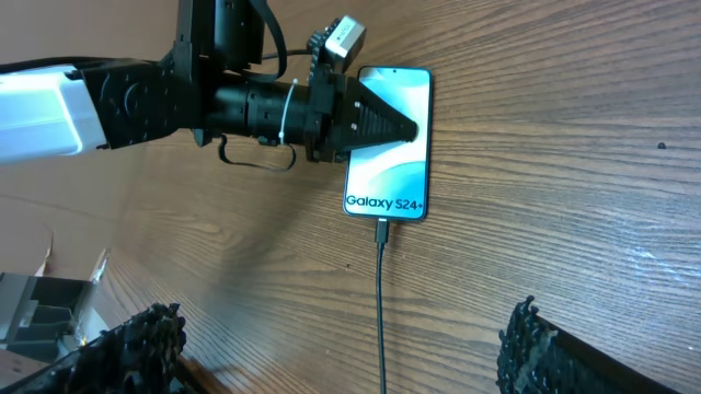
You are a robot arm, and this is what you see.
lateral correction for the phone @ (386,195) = right
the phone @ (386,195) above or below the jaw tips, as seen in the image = above
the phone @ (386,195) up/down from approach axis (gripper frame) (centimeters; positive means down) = 7.0
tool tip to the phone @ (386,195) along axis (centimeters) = 23.8
